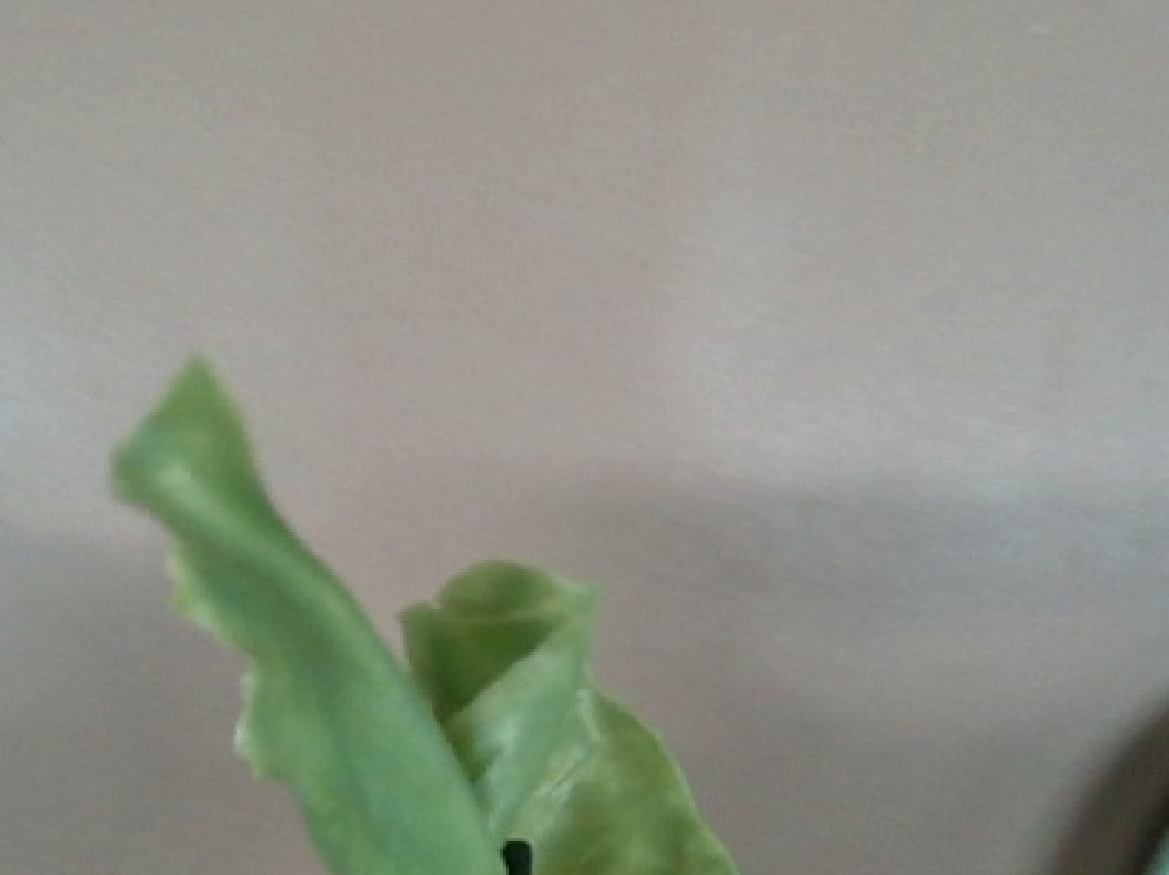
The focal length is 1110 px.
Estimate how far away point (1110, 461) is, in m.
0.290
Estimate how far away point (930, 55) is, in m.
0.280
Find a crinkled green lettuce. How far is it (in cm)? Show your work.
Pixel: (481, 750)
Endpoints: (288, 783), (590, 621)
Span in pixels = √((590 − 288)² + (783 − 621)²) = 343 px
Actual span ≈ 4.5 cm
Distance from the camera = focal length × actual span ÷ span in pixels = 1110 × 4.5 ÷ 343 = 14.6 cm
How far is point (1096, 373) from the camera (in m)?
0.289
